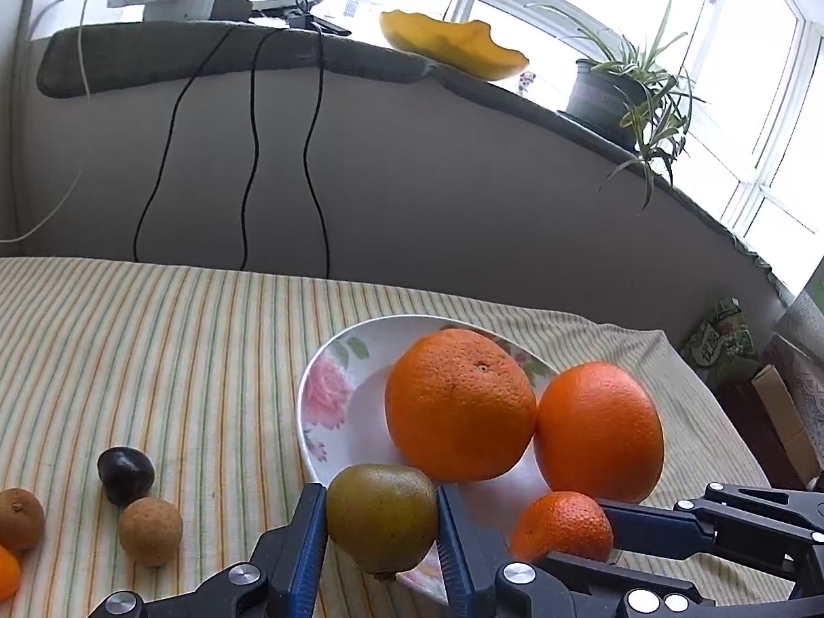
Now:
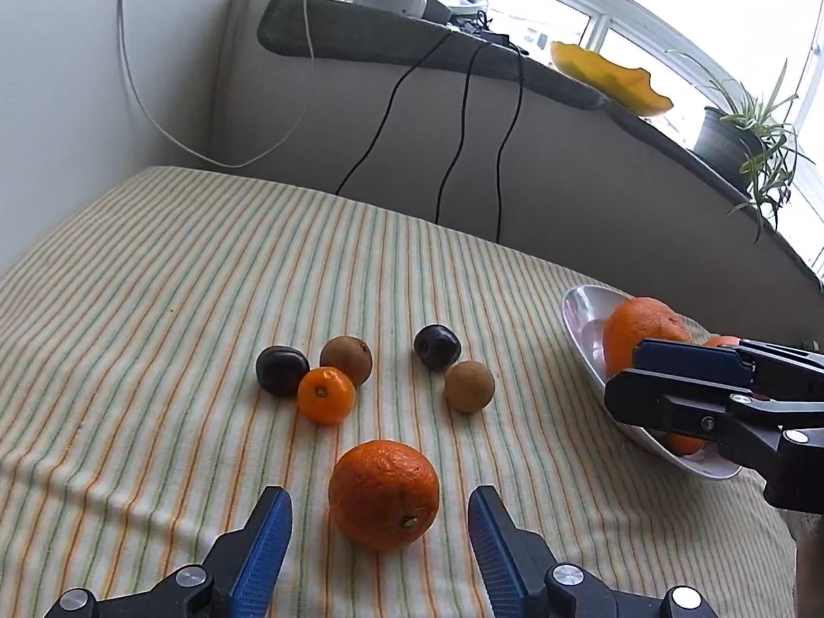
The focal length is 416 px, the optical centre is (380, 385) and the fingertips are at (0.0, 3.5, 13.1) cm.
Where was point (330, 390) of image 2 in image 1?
out of view
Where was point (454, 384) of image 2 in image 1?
[122, 538]
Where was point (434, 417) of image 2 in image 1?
[114, 575]
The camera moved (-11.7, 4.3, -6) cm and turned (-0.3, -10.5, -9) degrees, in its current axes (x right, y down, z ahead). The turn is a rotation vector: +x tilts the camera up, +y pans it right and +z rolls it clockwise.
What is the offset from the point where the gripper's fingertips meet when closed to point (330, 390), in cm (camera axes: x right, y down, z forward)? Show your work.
In image 1: out of view, so can't triangulate
Depth by eye ≈ 16.7 cm
Right of the camera = (x - centre x) * depth / focal length = (330 - 380) * 16.7 / 416 = -2.0 cm
Down from the camera = (y - centre y) * depth / focal length = (390 - 385) * 16.7 / 416 = 0.2 cm
Offset = (right, down, depth) - fingertips = (-2.0, 0.2, 16.7) - (0.0, 3.5, 13.1) = (-2.0, -3.3, 3.6) cm
Between the fingers? no
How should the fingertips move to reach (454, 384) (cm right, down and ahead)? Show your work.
In image 1: (122, 538)
Lens distortion: too large to triangulate
Depth by eye ≈ 20.2 cm
Right of the camera = (x - centre x) * depth / focal length = (454 - 380) * 20.2 / 416 = 3.6 cm
Down from the camera = (y - centre y) * depth / focal length = (384 - 385) * 20.2 / 416 = 0.0 cm
Offset = (right, down, depth) - fingertips = (3.6, 0.0, 20.2) - (0.0, 3.5, 13.1) = (3.6, -3.5, 7.1) cm
Between the fingers? no
